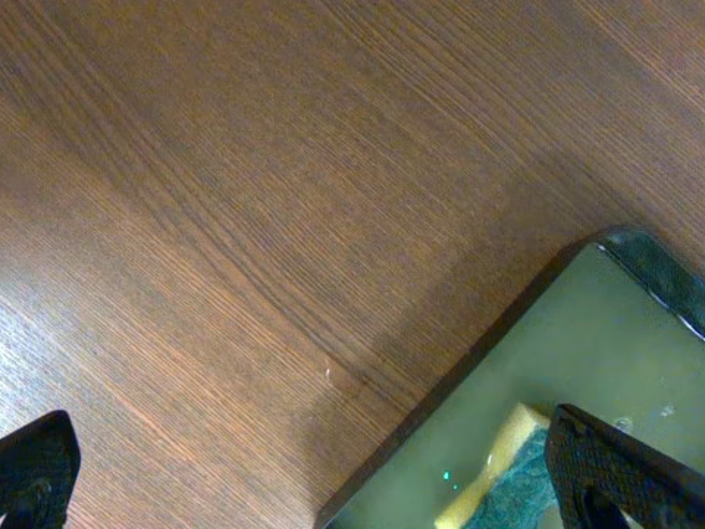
What's the camera depth reading for pixel x=660, y=387? Tell me briefly.
About 31 centimetres from the camera.
I want to know how far pixel x=342, y=366 is from pixel x=660, y=387. Tell me briefly.
It's about 20 centimetres.
please estimate depth for pixel x=447, y=121
Tell me briefly.
Roughly 30 centimetres from the viewpoint.
